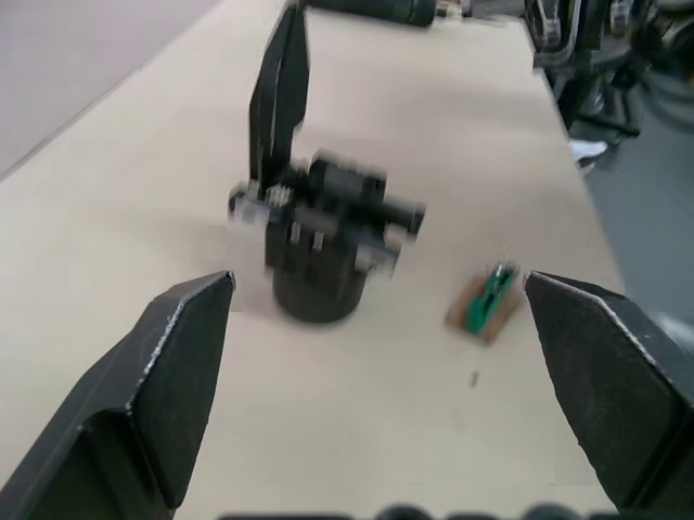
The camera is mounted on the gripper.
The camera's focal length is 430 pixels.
Does the gap between the lens and the point at [472, 325] exceed 30cm?
(1) Yes (2) No
Answer: 2
What is the depth value of the point at [563, 330]?
(1) 4.5cm (2) 8.6cm
Answer: 2
How far away from the viewer does the point at [297, 120] sit?
(1) 9.2cm (2) 18.0cm (3) 4.7cm (4) 2.4cm
Answer: 2
